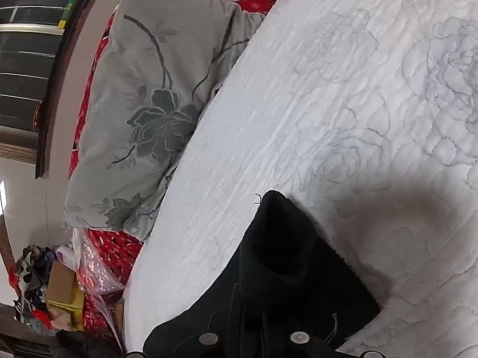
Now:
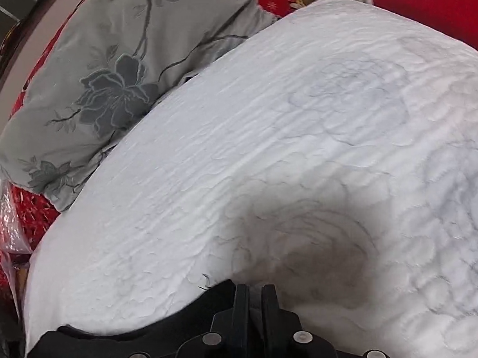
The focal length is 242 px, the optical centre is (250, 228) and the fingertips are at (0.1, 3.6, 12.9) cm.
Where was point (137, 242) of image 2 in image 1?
[218, 222]
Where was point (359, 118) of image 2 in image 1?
[345, 60]
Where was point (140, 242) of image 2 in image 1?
[220, 221]
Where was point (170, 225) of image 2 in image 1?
[241, 196]
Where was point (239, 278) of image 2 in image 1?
[300, 204]
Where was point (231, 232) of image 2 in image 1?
[285, 177]
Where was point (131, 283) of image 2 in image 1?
[220, 255]
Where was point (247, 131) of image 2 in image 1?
[275, 105]
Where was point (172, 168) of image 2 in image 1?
[230, 157]
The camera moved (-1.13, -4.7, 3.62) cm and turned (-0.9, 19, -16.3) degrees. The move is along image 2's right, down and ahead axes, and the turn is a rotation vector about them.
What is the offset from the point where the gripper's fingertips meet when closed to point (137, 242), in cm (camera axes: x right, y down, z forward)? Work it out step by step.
Match in image 1: (218, 222)
Lens distortion: small
With the camera's turn undone = (218, 222) rotated by (0.9, -19, 16.3) degrees = (134, 195)
Parallax in y = 195 − 242 = -47 px
Pixels from centre = 195 − 228 = -33 px
Depth = (focal length × move down − pixels from centre × move ahead) / parallax = (242 × (-4.7) − (-33) × 3.62) / (-47) = (-1137.4 − (-119.46)) / (-47) = -1017.94 / (-47) = 21.7 cm
Right of the camera ≈ -10.9 cm
Down from the camera ≈ 1.4 cm
From the fingertips = (right, down, depth) − fingertips = (-10.9, 1.4, 21.7) − (0.1, 3.6, 12.9) = (-11.0, -2.2, 8.8) cm
Between the fingers? no
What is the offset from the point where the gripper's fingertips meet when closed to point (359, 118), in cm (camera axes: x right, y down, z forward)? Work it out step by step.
Match in image 1: (345, 60)
Lens distortion: too large to triangulate
Estimated depth ≈ 13.7 cm
Right of the camera ≈ 7.3 cm
Down from the camera ≈ -7.3 cm
From the fingertips = (right, down, depth) − fingertips = (7.3, -7.3, 13.7) − (0.1, 3.6, 12.9) = (7.2, -10.9, 0.8) cm
Between the fingers? no
